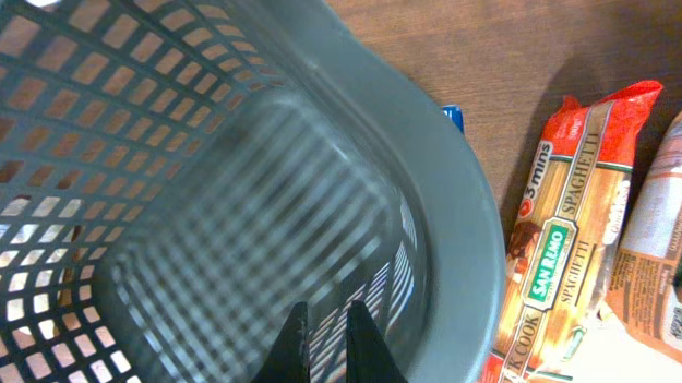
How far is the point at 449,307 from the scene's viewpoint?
3.76 inches

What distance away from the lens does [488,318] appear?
0.305 ft

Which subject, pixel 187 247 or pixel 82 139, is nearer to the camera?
pixel 82 139

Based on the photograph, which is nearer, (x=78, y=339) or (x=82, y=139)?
(x=82, y=139)

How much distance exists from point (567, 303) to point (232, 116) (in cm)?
37.6

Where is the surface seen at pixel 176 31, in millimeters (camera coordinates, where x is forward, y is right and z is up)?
(277, -131, 128)

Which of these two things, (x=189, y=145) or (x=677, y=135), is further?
(x=189, y=145)

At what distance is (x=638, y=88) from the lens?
27.6 centimetres

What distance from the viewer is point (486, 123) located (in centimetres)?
36.3

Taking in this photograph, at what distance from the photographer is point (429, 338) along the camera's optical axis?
0.317 ft

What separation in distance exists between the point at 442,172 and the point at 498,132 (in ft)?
0.976

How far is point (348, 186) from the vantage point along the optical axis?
0.371m

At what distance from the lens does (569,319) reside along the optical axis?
0.969 feet

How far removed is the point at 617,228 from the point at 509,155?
11.1cm

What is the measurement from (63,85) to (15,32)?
0.045m

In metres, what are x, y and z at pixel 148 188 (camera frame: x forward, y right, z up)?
(0.401, -0.221, 0.004)

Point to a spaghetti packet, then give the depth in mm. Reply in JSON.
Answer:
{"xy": [557, 266], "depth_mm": 304}

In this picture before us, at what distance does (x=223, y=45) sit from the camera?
310mm
